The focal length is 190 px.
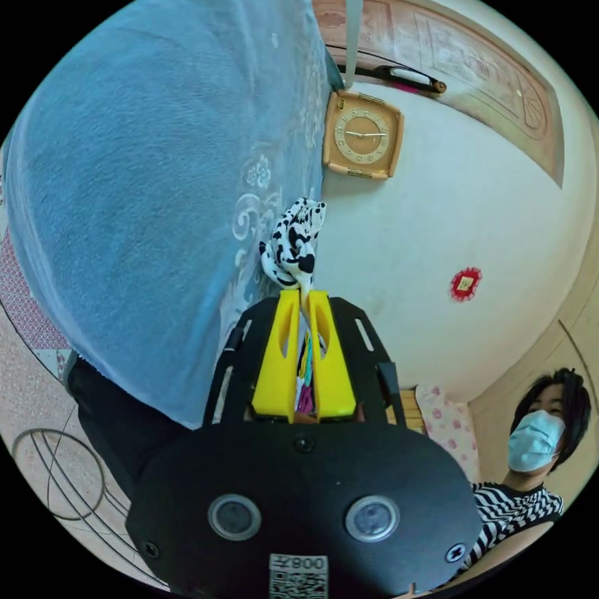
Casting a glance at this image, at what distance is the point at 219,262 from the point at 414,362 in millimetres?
2149

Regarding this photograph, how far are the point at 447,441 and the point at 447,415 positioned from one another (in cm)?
36.2

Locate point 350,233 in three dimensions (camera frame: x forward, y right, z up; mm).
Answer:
(1084, 304, 395)

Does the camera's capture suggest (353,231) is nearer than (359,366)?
No

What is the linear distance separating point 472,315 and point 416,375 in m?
0.980

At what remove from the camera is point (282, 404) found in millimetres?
63

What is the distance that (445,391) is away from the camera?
2031mm

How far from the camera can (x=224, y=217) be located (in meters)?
0.146

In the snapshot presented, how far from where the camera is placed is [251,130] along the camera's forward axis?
0.142 m

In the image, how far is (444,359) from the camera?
1632mm

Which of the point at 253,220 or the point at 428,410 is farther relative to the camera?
the point at 428,410

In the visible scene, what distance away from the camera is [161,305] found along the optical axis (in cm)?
9.8

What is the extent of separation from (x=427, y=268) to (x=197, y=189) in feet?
4.525

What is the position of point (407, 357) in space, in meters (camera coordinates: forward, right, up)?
(1.701, 1.084, -0.585)

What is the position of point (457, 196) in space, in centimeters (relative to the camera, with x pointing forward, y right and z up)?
(79.1, 92.3, 60.5)

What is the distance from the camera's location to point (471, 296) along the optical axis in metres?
1.149

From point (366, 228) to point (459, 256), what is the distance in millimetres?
693

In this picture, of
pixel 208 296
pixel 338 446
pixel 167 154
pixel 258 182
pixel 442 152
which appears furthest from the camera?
pixel 442 152

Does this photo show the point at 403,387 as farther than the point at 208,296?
Yes

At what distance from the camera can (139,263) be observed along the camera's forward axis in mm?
77

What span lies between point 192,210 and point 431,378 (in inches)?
103.69

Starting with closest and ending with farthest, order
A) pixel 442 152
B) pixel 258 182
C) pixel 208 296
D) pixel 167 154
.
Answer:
pixel 167 154 → pixel 208 296 → pixel 258 182 → pixel 442 152

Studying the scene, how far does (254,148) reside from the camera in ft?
0.525
